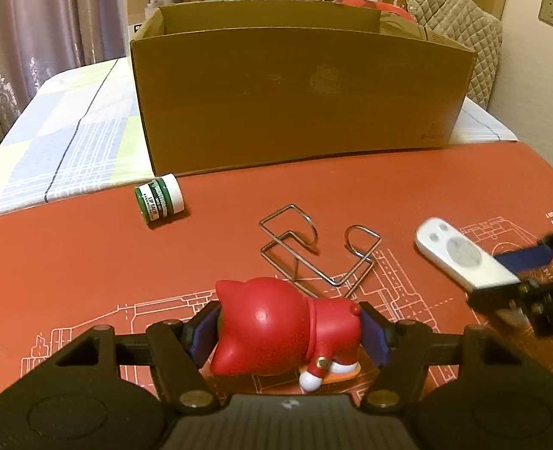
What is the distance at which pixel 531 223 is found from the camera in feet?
0.848

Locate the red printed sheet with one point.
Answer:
(85,283)

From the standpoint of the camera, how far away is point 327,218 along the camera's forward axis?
251mm

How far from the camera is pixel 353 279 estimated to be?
0.687ft

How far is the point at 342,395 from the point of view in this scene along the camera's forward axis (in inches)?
2.39

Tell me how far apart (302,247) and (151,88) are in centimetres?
16.6

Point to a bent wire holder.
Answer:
(311, 247)

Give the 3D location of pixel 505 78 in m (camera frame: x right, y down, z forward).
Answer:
(0.732, -0.480, 0.751)

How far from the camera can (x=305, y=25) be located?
1.271 feet

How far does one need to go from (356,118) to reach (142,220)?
211 millimetres

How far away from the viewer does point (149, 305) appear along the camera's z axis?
18.7 cm

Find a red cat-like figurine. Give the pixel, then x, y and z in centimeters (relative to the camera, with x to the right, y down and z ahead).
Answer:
[282,330], at (0.2, 4.0, 11.7)

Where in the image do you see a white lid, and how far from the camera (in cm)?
(174, 193), 22.9 cm

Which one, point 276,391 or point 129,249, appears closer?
point 276,391

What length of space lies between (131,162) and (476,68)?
92.4 cm

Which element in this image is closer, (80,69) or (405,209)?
(405,209)

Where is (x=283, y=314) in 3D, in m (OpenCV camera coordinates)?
(0.002, 0.034, 0.120)

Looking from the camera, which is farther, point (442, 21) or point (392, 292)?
point (442, 21)

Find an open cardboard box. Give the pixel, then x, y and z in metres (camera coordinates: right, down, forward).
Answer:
[299, 86], at (0.018, -0.114, 0.244)

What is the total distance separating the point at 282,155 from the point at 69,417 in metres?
0.274

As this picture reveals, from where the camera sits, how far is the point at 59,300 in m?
0.182

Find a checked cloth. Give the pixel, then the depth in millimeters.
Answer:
(64,137), 325 millimeters

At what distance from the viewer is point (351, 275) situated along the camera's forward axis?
21.2cm
